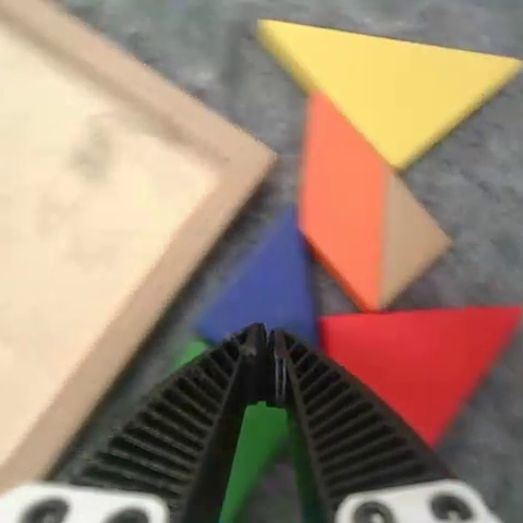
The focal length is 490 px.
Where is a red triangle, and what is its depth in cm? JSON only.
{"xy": [421, 360], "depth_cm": 15.2}
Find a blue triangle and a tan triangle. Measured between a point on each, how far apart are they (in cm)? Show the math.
Blue triangle: at (268, 293), depth ≈ 14.8 cm
Tan triangle: at (414, 239), depth ≈ 16.2 cm
Difference across the image ≈ 5.0 cm
Depth difference = 16.2 - 14.8 = 1.4 cm
Straight-line distance = √(difference across the image² + depth difference²) = √(5.0² + 1.4²) = 5.2 cm
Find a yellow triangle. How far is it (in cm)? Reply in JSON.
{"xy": [404, 93], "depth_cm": 17.1}
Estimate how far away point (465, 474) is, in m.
0.152
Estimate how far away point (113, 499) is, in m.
0.073
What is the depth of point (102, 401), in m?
0.138
